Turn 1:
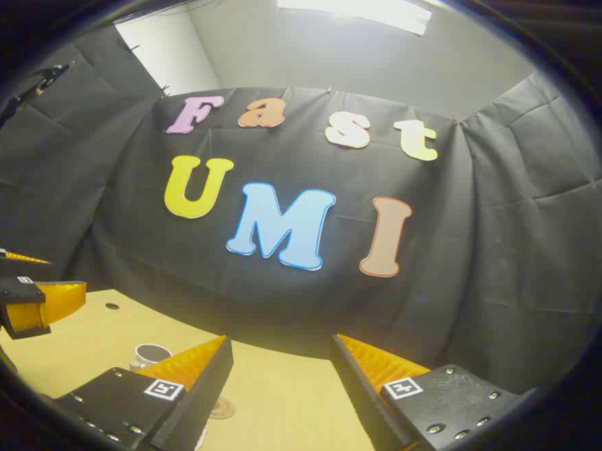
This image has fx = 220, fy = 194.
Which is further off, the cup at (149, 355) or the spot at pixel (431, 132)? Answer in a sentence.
It would be the spot at pixel (431, 132).
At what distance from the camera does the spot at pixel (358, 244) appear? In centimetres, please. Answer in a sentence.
It's 72.6 cm away.
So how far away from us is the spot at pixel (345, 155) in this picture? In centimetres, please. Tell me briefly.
Maybe 83.1 cm.
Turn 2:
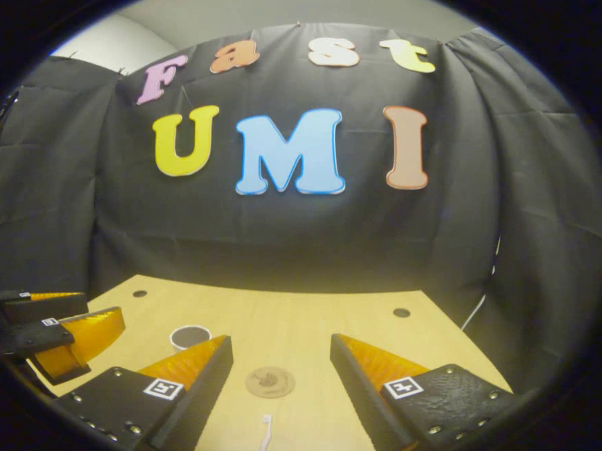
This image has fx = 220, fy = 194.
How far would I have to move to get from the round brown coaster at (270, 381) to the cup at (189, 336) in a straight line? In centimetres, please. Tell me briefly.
Straight line: 17.9 cm.
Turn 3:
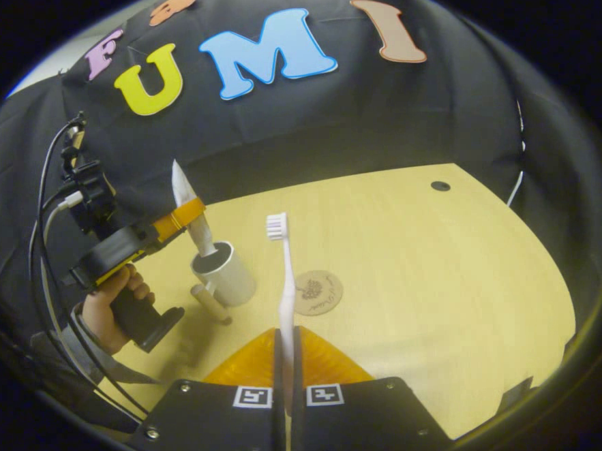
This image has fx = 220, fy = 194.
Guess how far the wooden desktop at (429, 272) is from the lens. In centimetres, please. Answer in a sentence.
That's 29.9 cm.
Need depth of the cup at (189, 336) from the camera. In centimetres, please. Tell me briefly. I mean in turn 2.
Depth: 32.6 cm.
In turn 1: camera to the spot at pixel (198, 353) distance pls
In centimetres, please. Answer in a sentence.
The depth is 10.0 cm.
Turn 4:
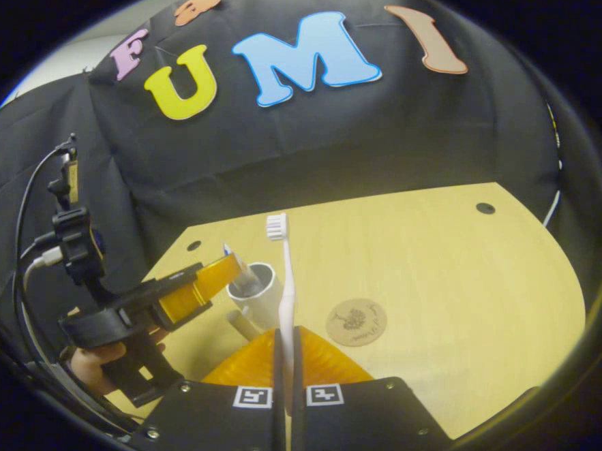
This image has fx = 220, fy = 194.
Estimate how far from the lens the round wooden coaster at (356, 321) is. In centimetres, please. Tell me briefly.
Roughly 27.9 cm.
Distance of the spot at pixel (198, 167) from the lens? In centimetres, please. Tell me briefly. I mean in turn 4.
73.0 cm.
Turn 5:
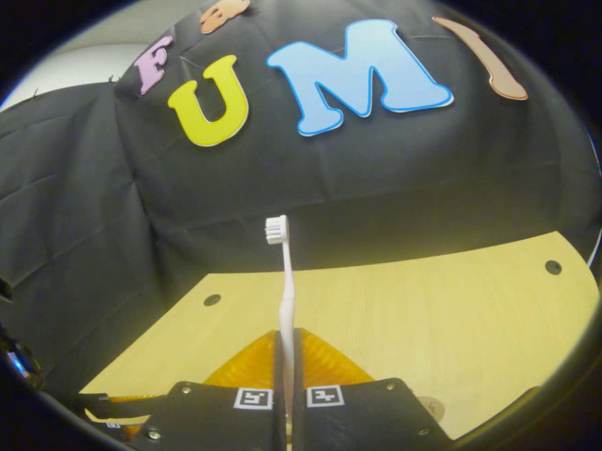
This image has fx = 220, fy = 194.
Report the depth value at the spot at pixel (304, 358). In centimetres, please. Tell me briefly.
Somewhere near 9.6 cm.
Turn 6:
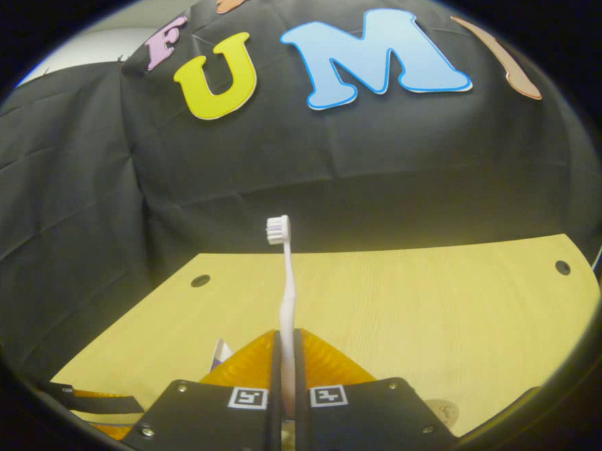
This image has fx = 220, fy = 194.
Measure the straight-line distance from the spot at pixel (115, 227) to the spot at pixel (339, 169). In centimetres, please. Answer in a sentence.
It comes to 86.9 cm.
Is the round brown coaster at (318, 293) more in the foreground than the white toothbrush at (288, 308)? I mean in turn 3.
nope
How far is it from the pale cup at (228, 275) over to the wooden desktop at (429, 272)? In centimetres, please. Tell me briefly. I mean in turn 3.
31.1 cm
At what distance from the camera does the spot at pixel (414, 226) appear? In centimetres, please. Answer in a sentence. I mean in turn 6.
It's roughly 43.2 cm from the lens.
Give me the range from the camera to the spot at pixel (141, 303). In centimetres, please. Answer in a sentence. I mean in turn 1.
The camera is 71.8 cm from the spot at pixel (141, 303).
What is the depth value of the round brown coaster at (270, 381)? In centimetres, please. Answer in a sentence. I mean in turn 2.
I'd say 29.2 cm.
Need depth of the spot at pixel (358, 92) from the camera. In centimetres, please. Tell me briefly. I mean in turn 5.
37.9 cm, roughly.
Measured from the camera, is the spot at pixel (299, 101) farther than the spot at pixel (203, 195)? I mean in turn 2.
nope
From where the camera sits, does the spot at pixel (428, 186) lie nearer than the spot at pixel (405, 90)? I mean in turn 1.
yep
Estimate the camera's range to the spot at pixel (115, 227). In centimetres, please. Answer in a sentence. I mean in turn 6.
Its depth is about 65.9 cm.
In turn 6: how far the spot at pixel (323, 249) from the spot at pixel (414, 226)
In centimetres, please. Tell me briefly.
Straight line: 24.1 cm.
